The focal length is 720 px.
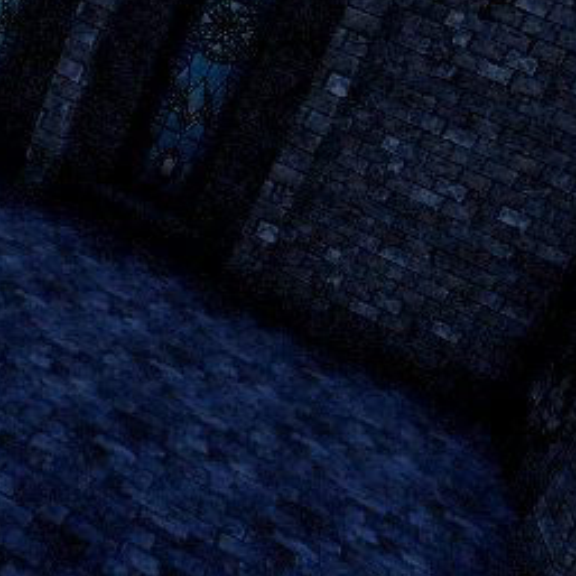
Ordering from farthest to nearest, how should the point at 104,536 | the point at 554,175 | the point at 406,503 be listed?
the point at 554,175, the point at 406,503, the point at 104,536

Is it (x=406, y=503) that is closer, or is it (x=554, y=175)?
(x=406, y=503)

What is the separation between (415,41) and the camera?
8.14m

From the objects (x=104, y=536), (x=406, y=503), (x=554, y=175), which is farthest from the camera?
(x=554, y=175)

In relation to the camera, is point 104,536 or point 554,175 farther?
point 554,175

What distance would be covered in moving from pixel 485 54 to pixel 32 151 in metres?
5.56

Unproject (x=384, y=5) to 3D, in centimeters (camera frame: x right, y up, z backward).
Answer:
(103, 316, -799)

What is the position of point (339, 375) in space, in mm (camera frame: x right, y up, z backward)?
(524, -973, -8665)

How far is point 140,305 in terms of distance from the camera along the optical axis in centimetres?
780

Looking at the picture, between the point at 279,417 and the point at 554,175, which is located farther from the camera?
the point at 554,175

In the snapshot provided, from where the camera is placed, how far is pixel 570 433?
754 cm

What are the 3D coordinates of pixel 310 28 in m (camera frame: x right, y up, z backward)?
(0.23, 3.09, -8.37)

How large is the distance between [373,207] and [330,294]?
1208mm

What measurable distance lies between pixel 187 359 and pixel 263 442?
3.98 feet

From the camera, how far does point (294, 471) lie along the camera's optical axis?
21.0 feet

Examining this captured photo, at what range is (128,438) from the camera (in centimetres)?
565

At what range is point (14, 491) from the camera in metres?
4.56

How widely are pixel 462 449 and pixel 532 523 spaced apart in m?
1.68

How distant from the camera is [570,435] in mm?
7519

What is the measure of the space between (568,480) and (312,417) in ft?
7.31

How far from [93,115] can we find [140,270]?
2155mm

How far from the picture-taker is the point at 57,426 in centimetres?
533

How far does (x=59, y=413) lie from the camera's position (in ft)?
18.0
